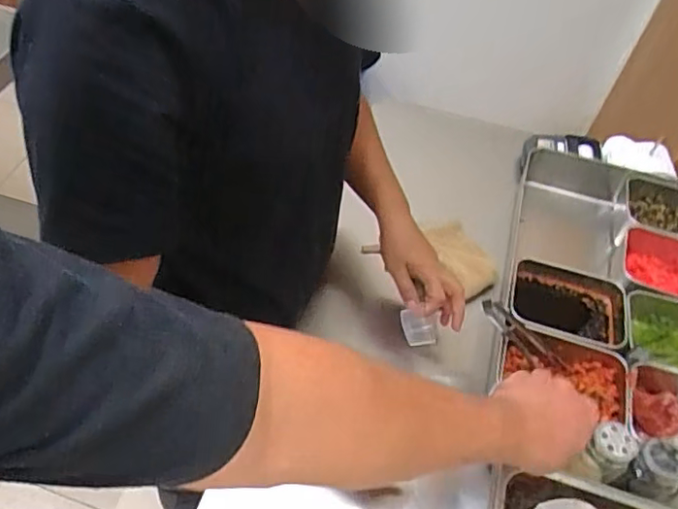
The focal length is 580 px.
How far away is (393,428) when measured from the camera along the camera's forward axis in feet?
1.196

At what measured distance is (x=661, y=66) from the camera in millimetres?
1616

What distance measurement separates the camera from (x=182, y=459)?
259 mm

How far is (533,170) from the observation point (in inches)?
36.04

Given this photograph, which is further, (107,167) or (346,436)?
(107,167)

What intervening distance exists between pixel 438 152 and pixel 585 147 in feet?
0.725

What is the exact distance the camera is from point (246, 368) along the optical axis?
0.964 ft

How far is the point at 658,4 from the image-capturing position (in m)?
1.520

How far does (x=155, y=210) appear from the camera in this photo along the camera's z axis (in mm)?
685

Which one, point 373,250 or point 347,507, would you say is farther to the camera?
point 347,507

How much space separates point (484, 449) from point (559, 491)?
8.13 inches

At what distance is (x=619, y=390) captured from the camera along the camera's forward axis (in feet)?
2.240

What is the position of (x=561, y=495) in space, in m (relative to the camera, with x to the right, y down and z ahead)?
(0.213, 0.233, 0.583)

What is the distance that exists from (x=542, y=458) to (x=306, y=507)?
1.694ft

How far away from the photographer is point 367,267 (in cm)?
85.0

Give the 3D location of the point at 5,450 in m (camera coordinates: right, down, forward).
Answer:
(-0.126, 0.074, 0.208)

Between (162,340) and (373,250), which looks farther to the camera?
(373,250)

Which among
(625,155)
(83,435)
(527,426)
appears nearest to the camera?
(83,435)

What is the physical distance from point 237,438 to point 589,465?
44.4 centimetres

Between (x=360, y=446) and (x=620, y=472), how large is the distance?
351 mm

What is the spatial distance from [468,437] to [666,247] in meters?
0.540

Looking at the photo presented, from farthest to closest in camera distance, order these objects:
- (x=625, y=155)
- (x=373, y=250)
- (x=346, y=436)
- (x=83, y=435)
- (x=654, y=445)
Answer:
(x=625, y=155)
(x=373, y=250)
(x=654, y=445)
(x=346, y=436)
(x=83, y=435)

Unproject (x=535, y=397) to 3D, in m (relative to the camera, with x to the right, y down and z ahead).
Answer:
(0.160, 0.118, 0.495)
